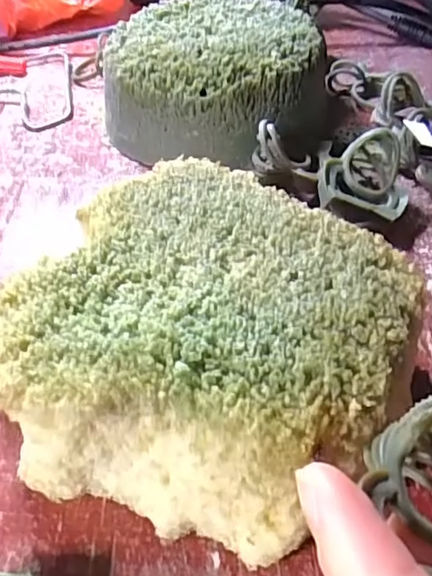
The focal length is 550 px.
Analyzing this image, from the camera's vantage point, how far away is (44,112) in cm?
29.0

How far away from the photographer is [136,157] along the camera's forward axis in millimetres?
254

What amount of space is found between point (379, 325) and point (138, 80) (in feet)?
0.51

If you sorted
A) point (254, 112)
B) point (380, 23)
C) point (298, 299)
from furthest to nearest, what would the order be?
point (380, 23)
point (254, 112)
point (298, 299)

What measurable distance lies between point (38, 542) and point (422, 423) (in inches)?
4.02

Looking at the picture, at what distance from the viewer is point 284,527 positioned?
0.427 ft

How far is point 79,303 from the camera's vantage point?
149mm

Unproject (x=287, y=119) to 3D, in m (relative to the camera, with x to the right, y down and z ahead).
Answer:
(0.032, -0.075, 0.238)

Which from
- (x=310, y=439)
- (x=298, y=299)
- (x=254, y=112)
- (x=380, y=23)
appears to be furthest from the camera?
(x=380, y=23)

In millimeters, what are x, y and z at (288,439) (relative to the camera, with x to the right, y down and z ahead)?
(16, 33, 121)

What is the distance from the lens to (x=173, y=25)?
10.02 inches

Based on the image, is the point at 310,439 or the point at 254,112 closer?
the point at 310,439

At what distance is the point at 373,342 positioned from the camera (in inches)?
5.24

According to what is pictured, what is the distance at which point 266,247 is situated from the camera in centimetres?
15.6

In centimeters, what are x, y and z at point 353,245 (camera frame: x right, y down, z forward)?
(3.9, -1.2, 15.4)

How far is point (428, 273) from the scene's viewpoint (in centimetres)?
20.0

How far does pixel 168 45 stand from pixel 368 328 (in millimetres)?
169

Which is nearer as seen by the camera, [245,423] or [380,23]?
[245,423]

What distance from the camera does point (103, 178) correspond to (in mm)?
252

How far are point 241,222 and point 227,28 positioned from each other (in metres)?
0.13

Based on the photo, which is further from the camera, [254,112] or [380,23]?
[380,23]

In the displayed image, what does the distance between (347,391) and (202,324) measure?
0.127 ft
